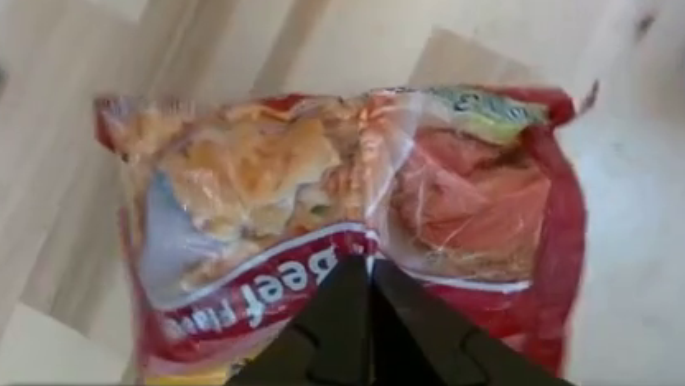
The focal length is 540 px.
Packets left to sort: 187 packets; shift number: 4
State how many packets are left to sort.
There are 187 packets left to sort.

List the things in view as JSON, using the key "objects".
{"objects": ["red food packet", "black gripper", "light wooden surface"]}

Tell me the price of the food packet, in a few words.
Can't tell from the photo.

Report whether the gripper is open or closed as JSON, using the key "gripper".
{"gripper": "closed"}

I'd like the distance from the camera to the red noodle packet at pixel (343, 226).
11.6 centimeters

